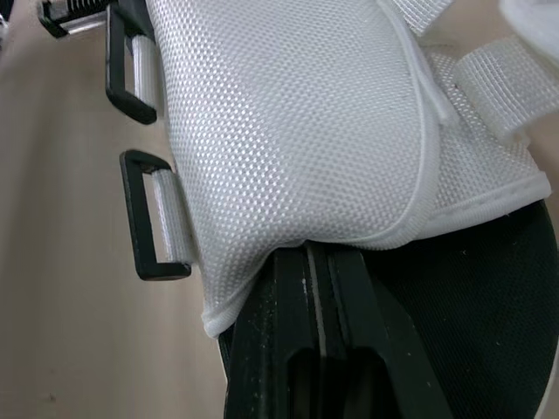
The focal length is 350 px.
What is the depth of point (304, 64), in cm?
8.6
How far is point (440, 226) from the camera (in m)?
0.086
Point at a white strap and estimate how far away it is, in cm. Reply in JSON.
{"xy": [511, 87], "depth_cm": 9.4}
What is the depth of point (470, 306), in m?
0.093
